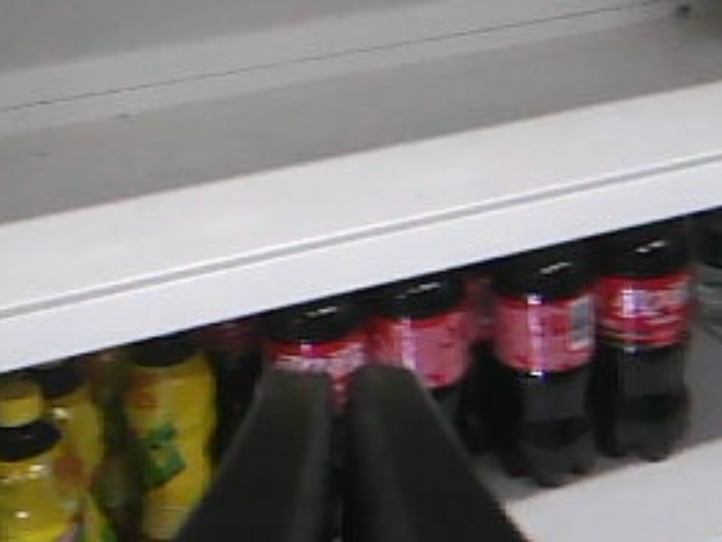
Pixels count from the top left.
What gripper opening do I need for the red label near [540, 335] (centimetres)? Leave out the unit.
7.0

